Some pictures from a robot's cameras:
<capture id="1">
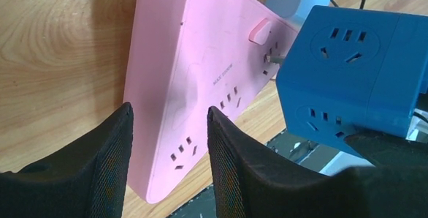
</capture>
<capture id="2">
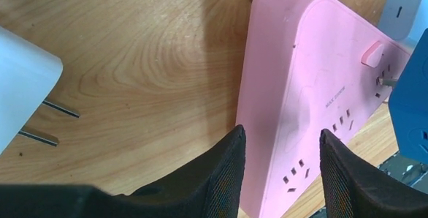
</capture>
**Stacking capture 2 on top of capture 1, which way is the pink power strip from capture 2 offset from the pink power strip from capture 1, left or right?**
right

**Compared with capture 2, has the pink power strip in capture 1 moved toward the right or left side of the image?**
left

